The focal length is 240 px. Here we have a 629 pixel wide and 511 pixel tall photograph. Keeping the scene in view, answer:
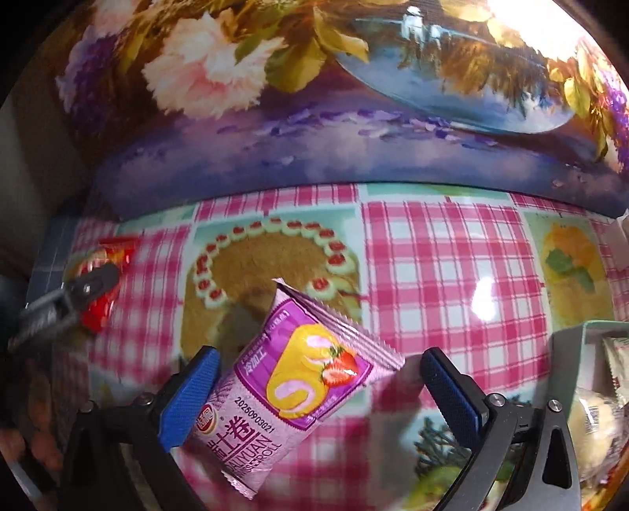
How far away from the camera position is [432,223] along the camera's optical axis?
136mm

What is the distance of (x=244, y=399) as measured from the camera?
0.277ft

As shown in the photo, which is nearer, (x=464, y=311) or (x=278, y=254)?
(x=464, y=311)

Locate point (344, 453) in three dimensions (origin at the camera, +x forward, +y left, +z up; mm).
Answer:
(102, -14, -93)

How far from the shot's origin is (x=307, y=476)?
10.0cm

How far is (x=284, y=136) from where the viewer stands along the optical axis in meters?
0.13

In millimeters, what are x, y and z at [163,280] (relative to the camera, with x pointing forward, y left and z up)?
(152, 114, -3)

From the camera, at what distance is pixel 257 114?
0.373ft

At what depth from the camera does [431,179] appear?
0.14m

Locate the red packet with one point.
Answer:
[98, 315]

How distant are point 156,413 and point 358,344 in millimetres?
82

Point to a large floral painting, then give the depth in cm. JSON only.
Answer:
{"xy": [315, 98], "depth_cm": 10.5}

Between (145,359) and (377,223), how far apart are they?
18.4cm

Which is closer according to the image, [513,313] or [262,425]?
[262,425]

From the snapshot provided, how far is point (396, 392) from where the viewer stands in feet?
0.36

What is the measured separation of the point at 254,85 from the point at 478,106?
5.07 inches

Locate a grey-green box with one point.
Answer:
(570, 342)

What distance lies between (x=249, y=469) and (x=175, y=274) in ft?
0.44

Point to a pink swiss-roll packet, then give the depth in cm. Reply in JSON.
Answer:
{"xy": [307, 377], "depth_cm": 8.6}

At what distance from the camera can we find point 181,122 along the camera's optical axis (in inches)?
4.39

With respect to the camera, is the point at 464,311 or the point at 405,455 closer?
the point at 405,455
